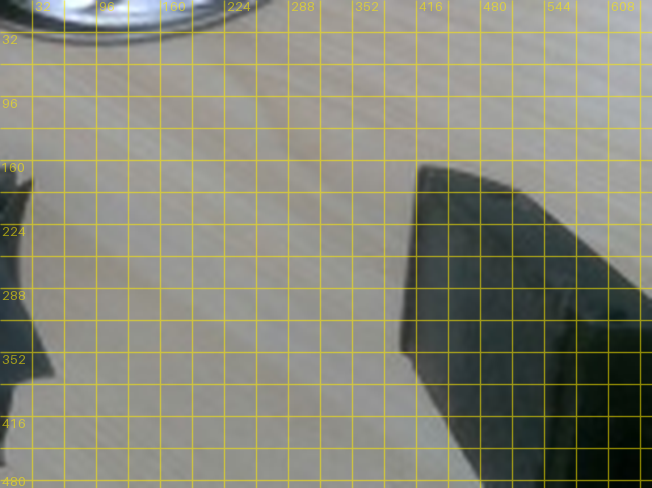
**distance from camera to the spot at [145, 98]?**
Roughly 10 inches.

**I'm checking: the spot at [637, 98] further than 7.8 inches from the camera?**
Yes

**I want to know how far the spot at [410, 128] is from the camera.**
Approximately 10 inches.

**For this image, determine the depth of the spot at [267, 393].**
8 inches or so.

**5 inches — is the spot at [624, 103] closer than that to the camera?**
No

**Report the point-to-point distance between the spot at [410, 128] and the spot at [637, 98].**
Around 2 inches.

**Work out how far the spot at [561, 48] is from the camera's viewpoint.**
Depth: 11 inches.

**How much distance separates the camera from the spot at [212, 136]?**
10 inches.

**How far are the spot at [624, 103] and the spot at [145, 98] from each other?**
Approximately 5 inches.

